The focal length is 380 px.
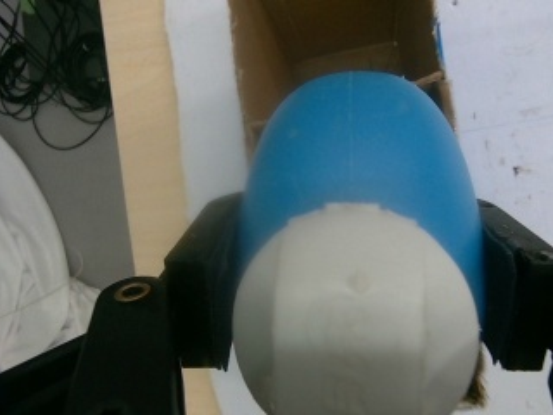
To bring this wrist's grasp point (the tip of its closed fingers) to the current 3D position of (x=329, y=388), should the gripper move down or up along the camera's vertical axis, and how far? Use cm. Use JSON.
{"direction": "down", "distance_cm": 2.0}

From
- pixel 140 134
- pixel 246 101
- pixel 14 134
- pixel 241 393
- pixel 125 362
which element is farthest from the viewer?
pixel 14 134

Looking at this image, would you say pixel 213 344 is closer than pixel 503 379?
Yes

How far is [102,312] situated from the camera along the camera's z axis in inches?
2.73

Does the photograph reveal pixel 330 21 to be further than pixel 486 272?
Yes

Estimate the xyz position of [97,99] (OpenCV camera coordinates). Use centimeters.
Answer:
(-53.0, -32.3, 117.0)

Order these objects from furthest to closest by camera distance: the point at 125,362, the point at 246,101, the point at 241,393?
the point at 241,393, the point at 246,101, the point at 125,362

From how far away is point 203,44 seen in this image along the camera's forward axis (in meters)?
0.385

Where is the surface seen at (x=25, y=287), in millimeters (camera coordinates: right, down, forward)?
(-755, 243, 1202)

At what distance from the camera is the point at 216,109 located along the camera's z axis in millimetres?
381

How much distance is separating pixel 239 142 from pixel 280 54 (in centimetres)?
10.5

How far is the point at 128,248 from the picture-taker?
1.186 metres

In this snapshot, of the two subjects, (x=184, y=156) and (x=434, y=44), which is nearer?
(x=434, y=44)

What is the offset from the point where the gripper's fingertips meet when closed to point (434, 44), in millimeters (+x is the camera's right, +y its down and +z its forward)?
(53, -83, 55)

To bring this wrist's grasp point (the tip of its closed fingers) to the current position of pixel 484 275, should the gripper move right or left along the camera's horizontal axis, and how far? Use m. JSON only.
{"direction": "right", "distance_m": 0.027}

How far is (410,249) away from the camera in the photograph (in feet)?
0.208

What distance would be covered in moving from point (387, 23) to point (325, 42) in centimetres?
5.3

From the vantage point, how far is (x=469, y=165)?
1.007ft

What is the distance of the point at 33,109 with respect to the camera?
4.223 feet

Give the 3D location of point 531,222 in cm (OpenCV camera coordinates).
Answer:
(21.2, 1.2, 29.2)

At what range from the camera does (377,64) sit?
328mm

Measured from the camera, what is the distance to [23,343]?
1198mm

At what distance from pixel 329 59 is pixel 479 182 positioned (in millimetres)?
172

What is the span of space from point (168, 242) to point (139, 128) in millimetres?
129

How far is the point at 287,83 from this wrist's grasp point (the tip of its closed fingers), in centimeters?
22.3

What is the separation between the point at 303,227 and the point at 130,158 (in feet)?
1.304

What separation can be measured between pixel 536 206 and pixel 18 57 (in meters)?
1.494
